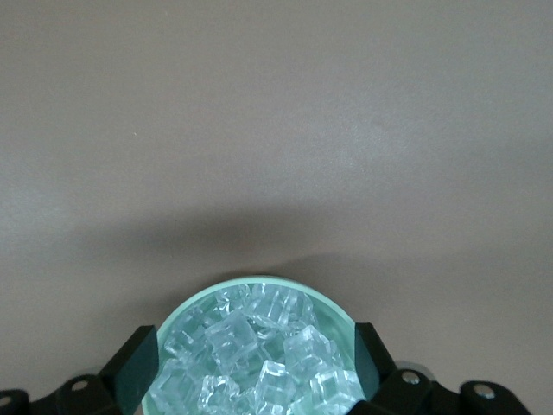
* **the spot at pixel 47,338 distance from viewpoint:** 24.0 centimetres
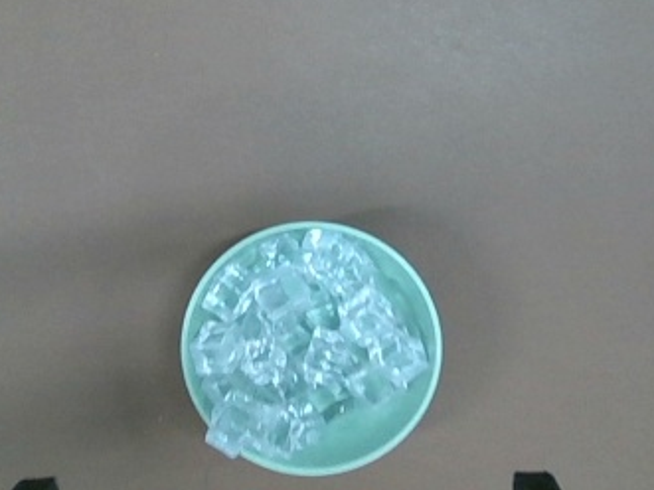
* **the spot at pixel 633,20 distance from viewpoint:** 41.3 centimetres
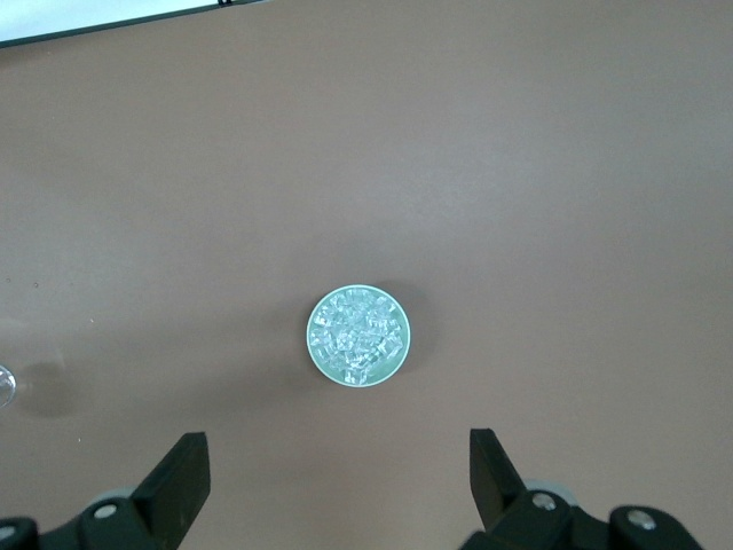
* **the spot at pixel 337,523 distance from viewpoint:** 64.6 centimetres
